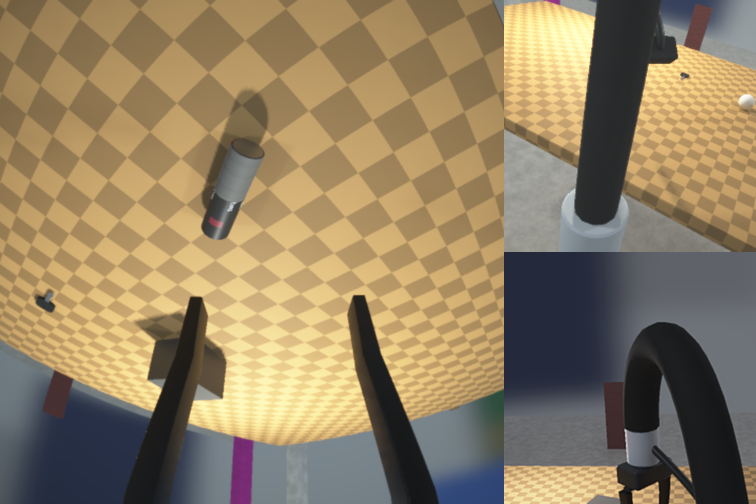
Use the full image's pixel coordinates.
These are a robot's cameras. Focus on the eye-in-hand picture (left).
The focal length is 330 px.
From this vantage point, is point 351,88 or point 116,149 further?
point 116,149

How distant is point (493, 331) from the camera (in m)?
0.344

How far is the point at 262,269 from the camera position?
276 millimetres

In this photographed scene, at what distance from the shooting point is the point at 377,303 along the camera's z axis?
0.304 metres

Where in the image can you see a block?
(209,373)

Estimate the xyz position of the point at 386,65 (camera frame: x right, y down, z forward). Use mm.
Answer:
(71, -102, 146)

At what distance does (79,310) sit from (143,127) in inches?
10.54

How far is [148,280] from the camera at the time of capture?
0.300 m

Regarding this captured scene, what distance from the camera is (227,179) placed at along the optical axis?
0.620 ft

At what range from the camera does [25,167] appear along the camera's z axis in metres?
0.210

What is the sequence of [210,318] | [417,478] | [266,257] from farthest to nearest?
[210,318]
[266,257]
[417,478]

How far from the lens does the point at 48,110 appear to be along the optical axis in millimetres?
176

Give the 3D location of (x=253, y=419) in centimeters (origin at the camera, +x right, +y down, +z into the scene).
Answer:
(-0.3, 36.8, 65.2)

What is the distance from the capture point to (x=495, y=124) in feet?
0.515

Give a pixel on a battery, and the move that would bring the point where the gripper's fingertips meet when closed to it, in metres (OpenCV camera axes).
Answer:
(231, 188), offset (-0.023, -0.062, 0.054)

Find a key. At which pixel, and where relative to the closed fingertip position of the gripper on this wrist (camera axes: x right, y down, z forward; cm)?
(46, 302), offset (-26.9, 3.9, 21.1)

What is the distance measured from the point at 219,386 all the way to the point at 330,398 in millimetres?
244

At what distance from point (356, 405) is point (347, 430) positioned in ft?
0.806

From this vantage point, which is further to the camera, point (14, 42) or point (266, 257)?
point (266, 257)

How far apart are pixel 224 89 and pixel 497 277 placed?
0.305 meters
